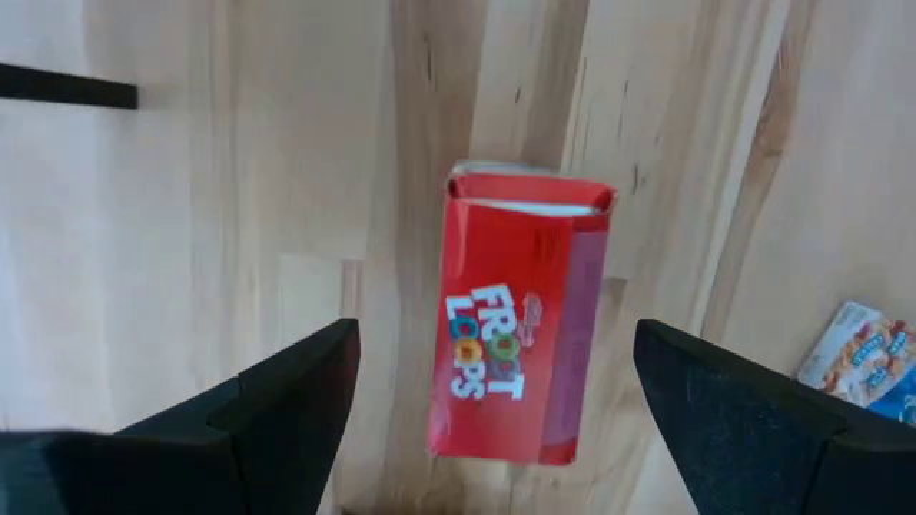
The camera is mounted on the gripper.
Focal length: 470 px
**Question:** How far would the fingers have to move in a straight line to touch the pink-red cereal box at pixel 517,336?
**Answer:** About 6 mm.

